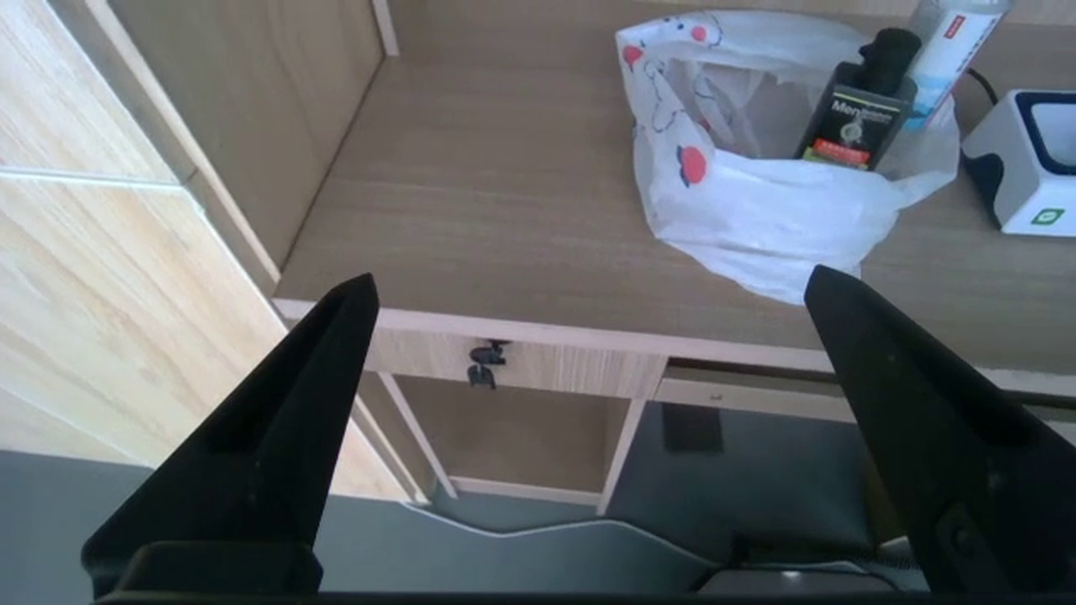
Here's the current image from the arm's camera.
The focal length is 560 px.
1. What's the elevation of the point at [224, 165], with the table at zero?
Its height is 9.5 centimeters.
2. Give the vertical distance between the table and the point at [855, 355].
It's 24.7 centimeters up.
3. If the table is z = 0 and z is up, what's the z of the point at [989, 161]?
Its height is 3.1 centimeters.
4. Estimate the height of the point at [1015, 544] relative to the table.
Its height is 26.6 centimeters.
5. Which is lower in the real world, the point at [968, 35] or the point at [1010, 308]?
The point at [1010, 308] is lower.
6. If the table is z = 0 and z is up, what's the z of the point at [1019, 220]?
Its height is 2.0 centimeters.
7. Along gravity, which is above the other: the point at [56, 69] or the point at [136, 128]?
The point at [56, 69] is higher.
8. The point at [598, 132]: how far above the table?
Its height is 0.0 centimeters.
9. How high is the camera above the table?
The camera is at 34.3 centimeters.
